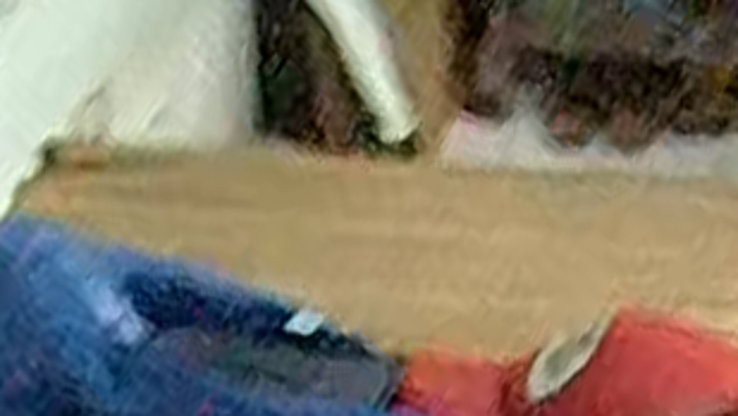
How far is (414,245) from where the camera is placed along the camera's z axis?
54.72 inches

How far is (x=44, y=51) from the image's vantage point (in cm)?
212.2

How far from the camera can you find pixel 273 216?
1.426 meters

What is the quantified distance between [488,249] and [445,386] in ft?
0.929

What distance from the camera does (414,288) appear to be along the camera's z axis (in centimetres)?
136.1

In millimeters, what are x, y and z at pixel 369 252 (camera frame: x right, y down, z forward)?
(0, 33, 1396)

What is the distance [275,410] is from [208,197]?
532mm

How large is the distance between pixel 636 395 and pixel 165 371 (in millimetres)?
299

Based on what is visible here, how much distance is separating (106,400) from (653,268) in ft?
1.738

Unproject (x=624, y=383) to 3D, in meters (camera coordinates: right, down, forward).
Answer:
(0.147, 0.101, 1.084)

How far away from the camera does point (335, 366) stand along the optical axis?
40.85 inches

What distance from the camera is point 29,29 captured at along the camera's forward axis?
2.153m

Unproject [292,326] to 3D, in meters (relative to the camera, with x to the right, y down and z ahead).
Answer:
(-0.043, 0.066, 1.057)

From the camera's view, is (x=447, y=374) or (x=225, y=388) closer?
(x=225, y=388)

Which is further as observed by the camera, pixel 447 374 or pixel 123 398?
pixel 447 374

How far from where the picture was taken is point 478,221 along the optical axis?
1.400m

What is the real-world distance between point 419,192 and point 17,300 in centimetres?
52.4

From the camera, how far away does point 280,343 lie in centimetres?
103.4

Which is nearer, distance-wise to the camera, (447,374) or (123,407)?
(123,407)

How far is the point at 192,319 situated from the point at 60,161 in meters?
0.557

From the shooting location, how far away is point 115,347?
93.1 cm
